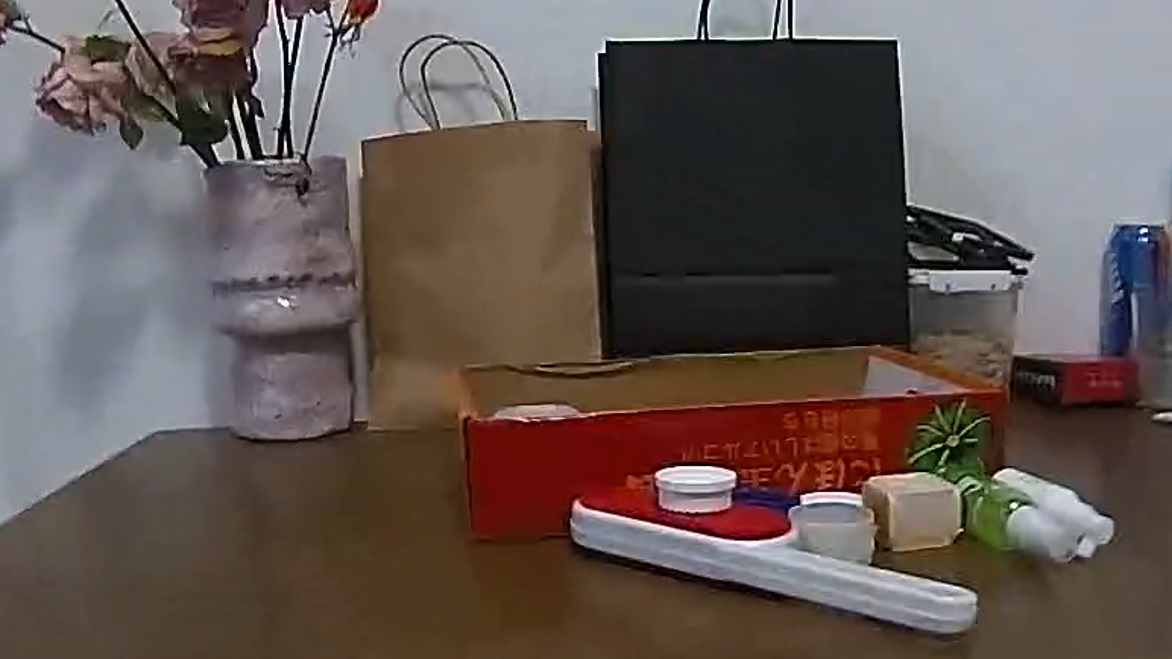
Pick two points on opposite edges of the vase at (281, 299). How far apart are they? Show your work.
Actual span ~ 12.2 cm
Edge pixels: (213, 304), (355, 295)
Apparent span = sqrt((355 - 213)**2 + (304 - 295)**2) = 142 px
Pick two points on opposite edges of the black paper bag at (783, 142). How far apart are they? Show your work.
Actual span ~ 25.2 cm
Edge pixels: (602, 150), (902, 138)
Apparent span = sqrt((902 - 602)**2 + (150 - 138)**2) = 300 px
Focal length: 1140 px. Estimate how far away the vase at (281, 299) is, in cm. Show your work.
Depth = focal length * actual span / apparent span = 1140 * 12.2 / 142 = 97.9 cm
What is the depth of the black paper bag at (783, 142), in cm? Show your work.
Depth = focal length * actual span / apparent span = 1140 * 25.2 / 300 = 95.8 cm
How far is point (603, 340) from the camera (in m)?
0.950
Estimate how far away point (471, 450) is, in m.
0.617
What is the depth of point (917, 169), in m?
1.009
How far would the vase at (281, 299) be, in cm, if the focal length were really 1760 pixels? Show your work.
Depth = focal length * actual span / apparent span = 1760 * 12.2 / 142 = 151.2 cm
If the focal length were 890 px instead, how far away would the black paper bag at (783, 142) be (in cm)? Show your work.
Depth = focal length * actual span / apparent span = 890 * 25.2 / 300 = 74.8 cm
